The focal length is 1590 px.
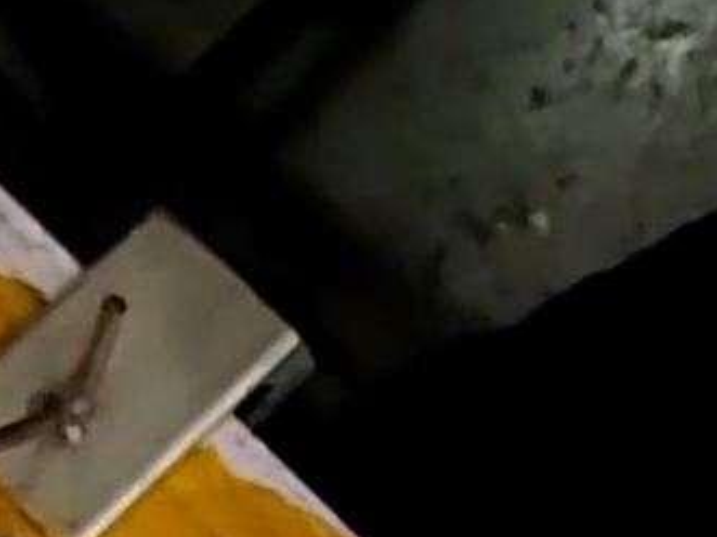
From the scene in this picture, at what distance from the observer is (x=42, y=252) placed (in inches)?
17.12

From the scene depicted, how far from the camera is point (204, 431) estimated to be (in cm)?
41.3

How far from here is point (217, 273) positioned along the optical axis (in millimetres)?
423

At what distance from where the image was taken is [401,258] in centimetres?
109.1

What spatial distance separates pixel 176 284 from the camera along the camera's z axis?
0.421 meters

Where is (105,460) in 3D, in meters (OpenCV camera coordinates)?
(-0.066, 0.050, 0.408)

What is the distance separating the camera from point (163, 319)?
41.8 centimetres

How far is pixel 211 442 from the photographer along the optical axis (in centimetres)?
41.5

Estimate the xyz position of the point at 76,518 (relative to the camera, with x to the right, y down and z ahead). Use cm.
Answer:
(-7.3, 6.5, 40.4)

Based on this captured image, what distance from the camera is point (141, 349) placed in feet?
1.365

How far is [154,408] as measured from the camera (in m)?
0.411

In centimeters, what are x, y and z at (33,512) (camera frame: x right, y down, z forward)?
(-8.4, 6.3, 40.4)
